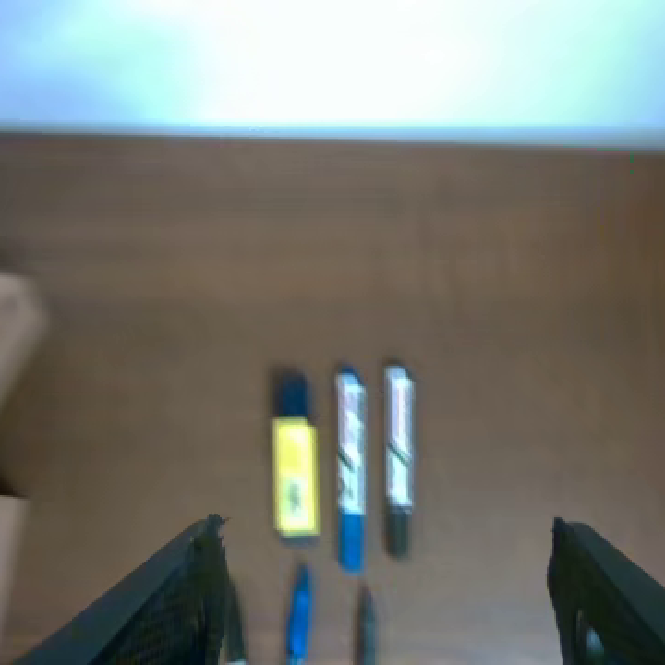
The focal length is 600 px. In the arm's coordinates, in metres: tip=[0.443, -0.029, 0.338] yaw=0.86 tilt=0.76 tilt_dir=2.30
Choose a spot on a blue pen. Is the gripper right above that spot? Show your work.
Blue pen: pixel (300, 603)
Where the gripper would land: (331, 537)
Offset right in the picture: about -0.019 m
Offset up in the picture: about -0.041 m
Picture right, in the arm's axes = (cos(yaw), sin(yaw)) = (cos(0.86), sin(0.86)) = (0.652, 0.758)
Picture up, in the arm's axes = (-sin(yaw), cos(yaw)) = (-0.758, 0.652)
Move = offset right * picture right + offset up * picture up = -0.019 * (0.652, 0.758) + (-0.041) * (-0.758, 0.652) = (0.019, -0.041) m
Goal = tip + move = (0.443, -0.029) + (0.019, -0.041) = (0.462, -0.070) m
Distance to move = sqrt(0.019^2 + (-0.041)^2) = 0.045 m
Lined up (within 0.02 m)? 0.045 >= 0.02, so no
